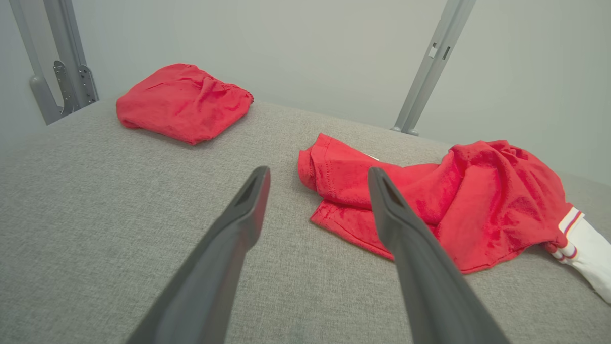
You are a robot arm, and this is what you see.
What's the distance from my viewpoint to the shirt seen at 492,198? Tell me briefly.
Looks like 27.2 cm.
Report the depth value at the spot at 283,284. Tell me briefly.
18.5 cm from the camera.
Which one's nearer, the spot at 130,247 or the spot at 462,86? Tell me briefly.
Closer: the spot at 130,247
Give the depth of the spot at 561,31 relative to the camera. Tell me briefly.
About 56.5 cm.
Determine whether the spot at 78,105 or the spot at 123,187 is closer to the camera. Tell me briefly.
The spot at 123,187, by the look of it.
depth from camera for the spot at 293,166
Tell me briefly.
Roughly 28.6 cm.
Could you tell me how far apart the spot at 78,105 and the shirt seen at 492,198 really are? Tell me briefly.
approx 98.6 cm
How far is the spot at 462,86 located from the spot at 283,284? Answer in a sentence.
I'd say 73.8 cm.
